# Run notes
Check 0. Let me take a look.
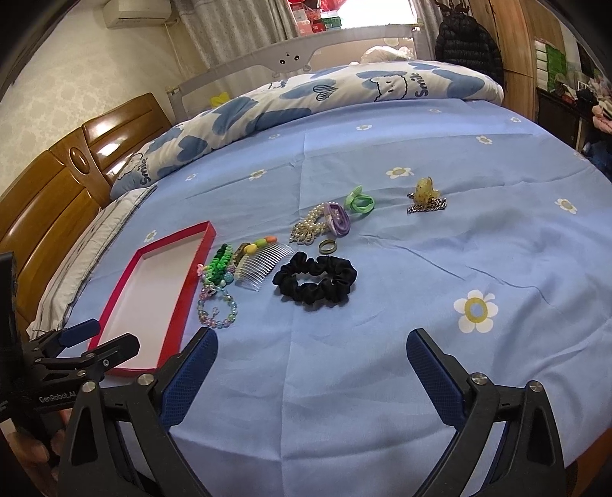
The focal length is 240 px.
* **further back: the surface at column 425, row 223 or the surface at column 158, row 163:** The surface at column 158, row 163.
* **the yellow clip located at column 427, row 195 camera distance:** 29.9 cm.
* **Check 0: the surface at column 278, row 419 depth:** 15.9 cm.
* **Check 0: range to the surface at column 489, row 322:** 16.1 cm.
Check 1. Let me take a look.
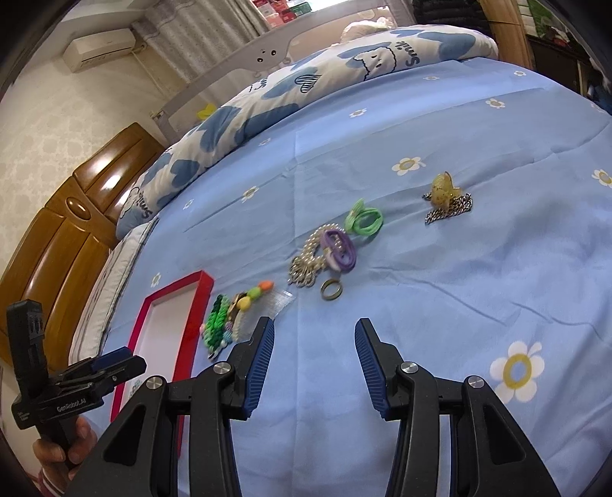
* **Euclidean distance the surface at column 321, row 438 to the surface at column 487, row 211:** 27.0 cm.
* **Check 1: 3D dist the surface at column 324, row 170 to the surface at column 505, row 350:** 37.6 cm.
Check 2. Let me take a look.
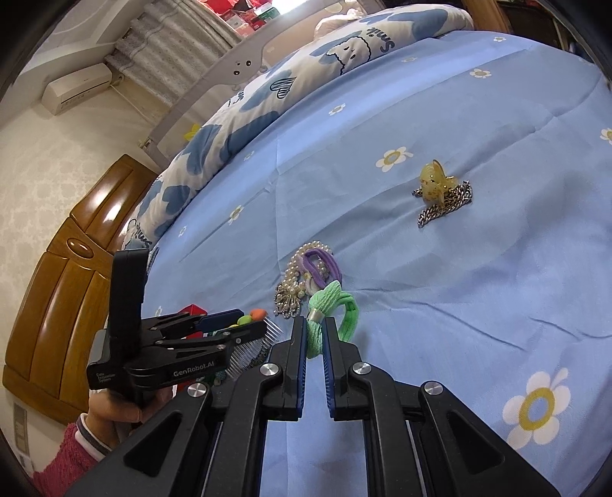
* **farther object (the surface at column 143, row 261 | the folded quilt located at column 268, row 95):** The folded quilt located at column 268, row 95.
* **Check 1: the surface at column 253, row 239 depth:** 37.5 cm.
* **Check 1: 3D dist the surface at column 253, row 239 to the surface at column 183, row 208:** 50.3 cm.
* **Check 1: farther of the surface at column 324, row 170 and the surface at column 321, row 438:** The surface at column 324, row 170.
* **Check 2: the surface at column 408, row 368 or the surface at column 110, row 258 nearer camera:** The surface at column 408, row 368.
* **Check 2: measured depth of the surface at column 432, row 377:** 12.3 cm.
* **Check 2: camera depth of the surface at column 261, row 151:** 61.9 cm.
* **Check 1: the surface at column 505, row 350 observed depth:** 11.9 cm.
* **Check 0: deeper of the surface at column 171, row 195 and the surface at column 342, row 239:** The surface at column 171, row 195.
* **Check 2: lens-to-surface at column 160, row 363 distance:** 13.0 cm.
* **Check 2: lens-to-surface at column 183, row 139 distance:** 136.1 cm.
